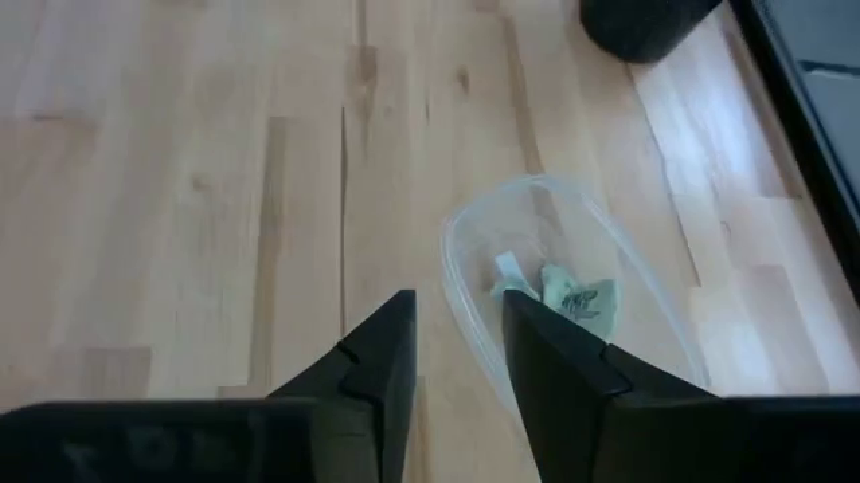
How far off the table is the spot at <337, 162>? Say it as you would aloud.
zero millimetres
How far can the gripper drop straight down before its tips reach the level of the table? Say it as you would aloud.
one hundred twenty-eight millimetres
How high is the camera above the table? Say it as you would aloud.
two hundred thirty-one millimetres
